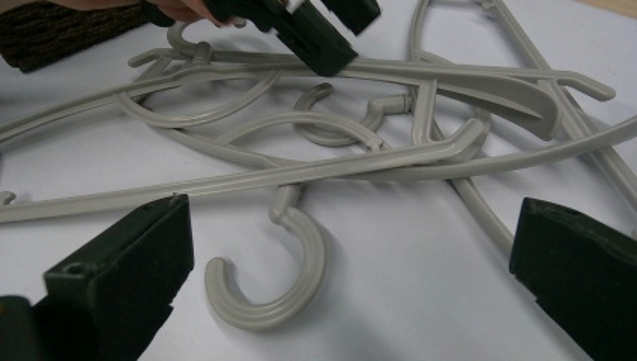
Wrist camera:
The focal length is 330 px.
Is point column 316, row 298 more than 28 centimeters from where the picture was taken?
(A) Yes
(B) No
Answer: B
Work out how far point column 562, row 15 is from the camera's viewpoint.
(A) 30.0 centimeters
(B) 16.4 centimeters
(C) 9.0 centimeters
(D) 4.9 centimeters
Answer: A
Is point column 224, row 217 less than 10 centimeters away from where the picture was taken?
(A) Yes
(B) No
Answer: B
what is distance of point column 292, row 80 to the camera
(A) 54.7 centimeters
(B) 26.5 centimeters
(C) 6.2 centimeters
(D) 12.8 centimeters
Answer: B
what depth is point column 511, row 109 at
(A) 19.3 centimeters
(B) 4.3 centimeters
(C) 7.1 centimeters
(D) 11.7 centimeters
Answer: A
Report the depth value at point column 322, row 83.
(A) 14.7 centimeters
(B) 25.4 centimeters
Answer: B
